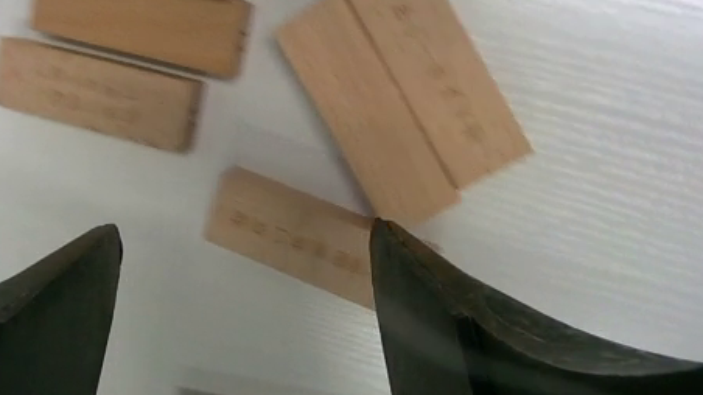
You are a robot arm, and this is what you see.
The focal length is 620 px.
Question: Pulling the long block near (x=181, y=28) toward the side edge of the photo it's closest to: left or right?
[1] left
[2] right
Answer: 1

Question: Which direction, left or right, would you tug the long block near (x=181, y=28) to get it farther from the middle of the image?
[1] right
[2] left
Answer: 2

